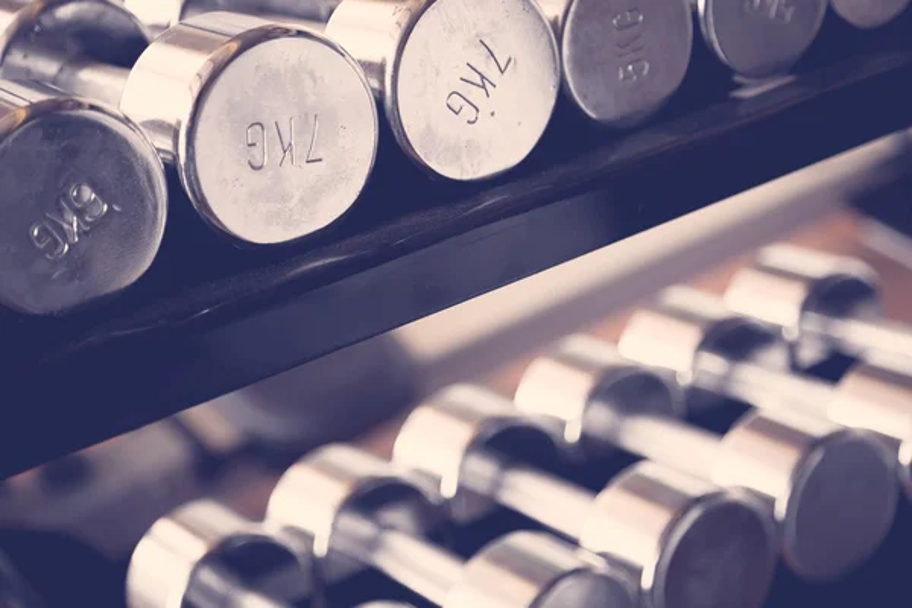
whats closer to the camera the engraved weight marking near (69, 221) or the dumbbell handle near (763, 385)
engraved weight marking
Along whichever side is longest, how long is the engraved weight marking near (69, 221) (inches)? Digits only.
1.1
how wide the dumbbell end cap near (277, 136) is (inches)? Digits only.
3.7
